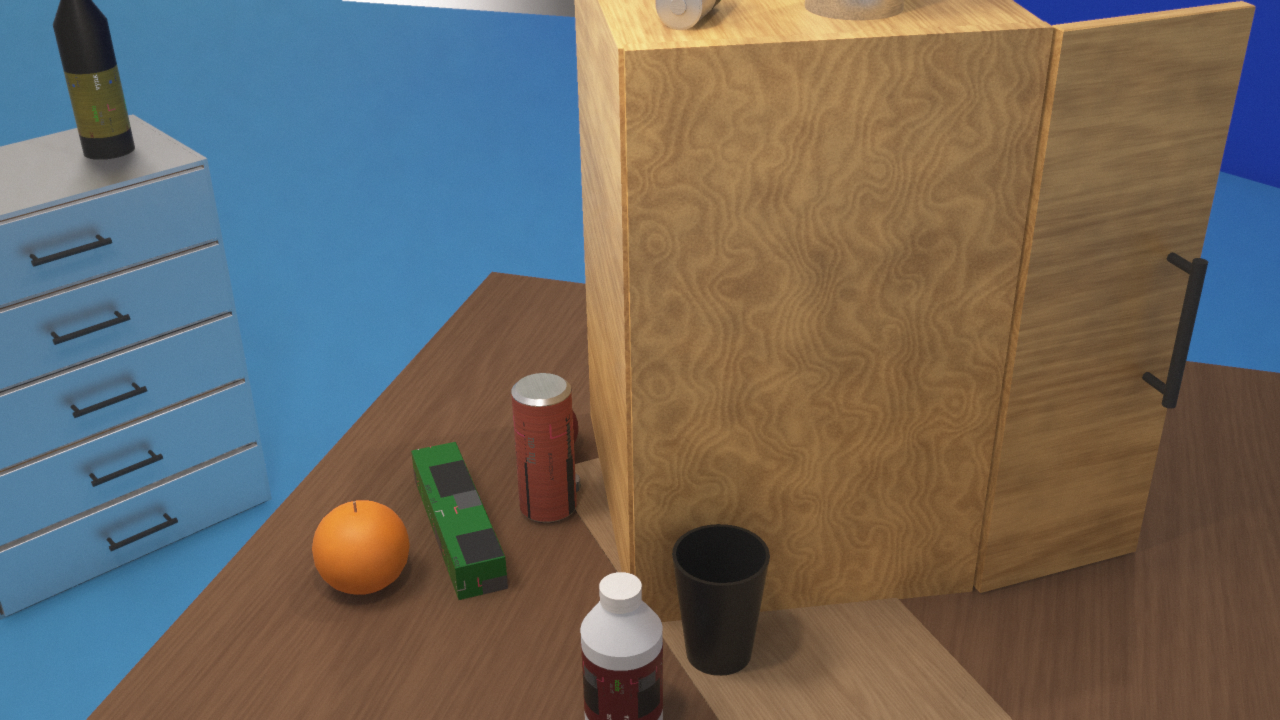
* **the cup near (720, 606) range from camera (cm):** 99.3
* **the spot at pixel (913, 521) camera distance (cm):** 107.9
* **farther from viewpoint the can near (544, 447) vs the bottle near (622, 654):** can
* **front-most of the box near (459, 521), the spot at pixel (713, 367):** spot at pixel (713, 367)
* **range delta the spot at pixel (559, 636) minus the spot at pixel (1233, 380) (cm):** -33.4
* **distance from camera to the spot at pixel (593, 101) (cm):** 105.8
